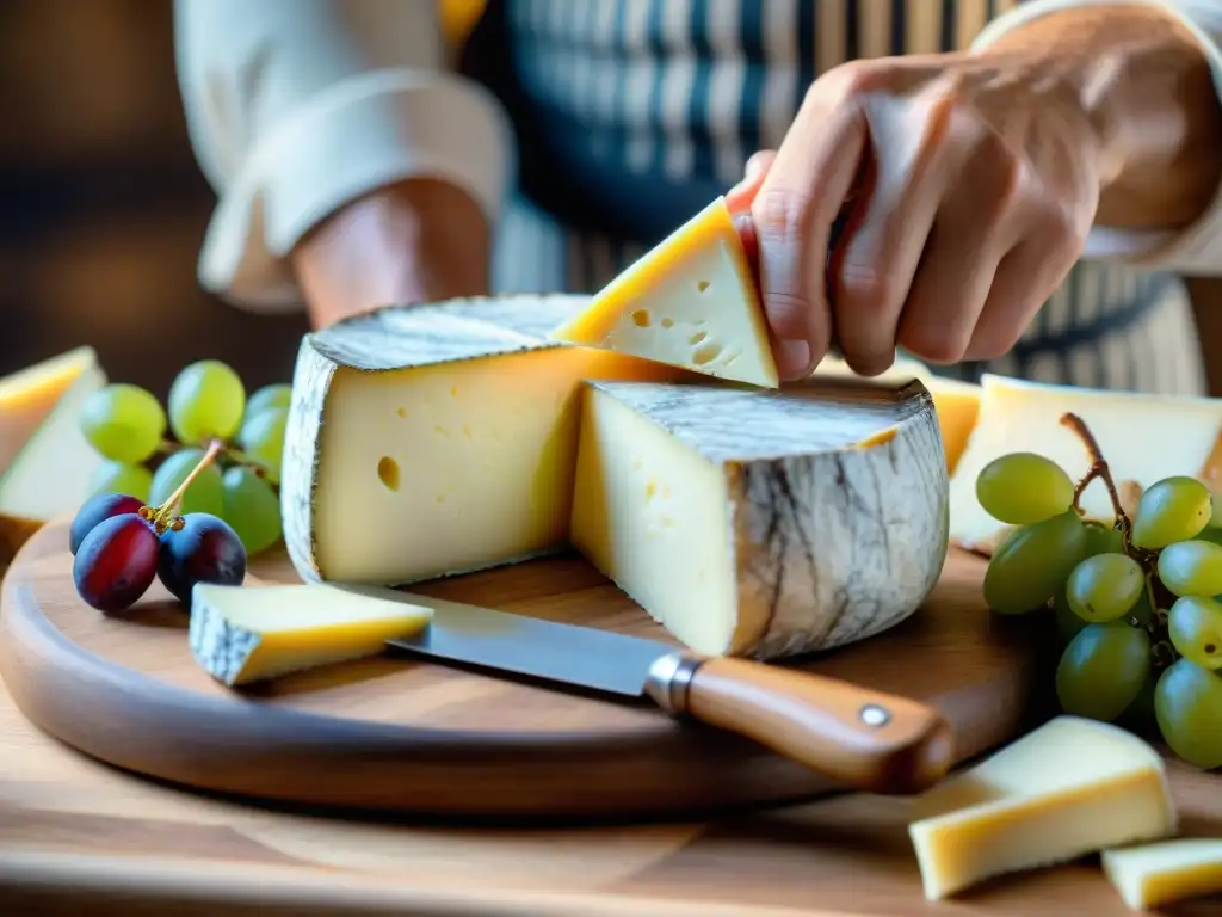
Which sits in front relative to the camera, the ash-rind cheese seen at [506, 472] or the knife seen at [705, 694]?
The knife.
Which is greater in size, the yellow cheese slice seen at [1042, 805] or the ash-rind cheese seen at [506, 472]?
The ash-rind cheese.
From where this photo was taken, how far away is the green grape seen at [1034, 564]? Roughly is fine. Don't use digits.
Fifty-six centimetres.
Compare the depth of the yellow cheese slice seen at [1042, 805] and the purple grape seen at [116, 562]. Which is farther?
The purple grape.
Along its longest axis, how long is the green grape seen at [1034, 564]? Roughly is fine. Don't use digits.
Three centimetres.
